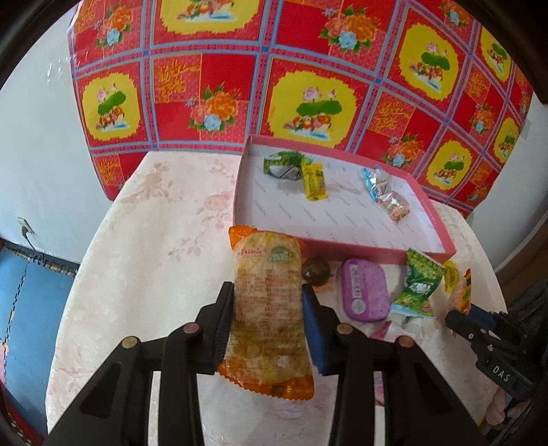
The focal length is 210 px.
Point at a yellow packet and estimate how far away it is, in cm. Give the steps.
Position in the image: (312, 172)
Endpoints: (310, 163), (317, 200)
Apparent size = sqrt((317 - 310)^2 + (200 - 163)^2) = 38 px
True size: about 4.4 cm
Distance = focal length * true size / apparent size = 210 * 4.4 / 38 = 24.3 cm
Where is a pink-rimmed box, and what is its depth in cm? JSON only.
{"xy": [341, 226], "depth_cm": 22.0}
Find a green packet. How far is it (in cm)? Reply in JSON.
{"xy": [425, 273], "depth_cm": 15.3}
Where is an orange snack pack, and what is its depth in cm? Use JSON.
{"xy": [267, 360], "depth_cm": 9.0}
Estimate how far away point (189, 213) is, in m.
0.200
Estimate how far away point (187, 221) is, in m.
0.193
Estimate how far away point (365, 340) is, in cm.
6.6
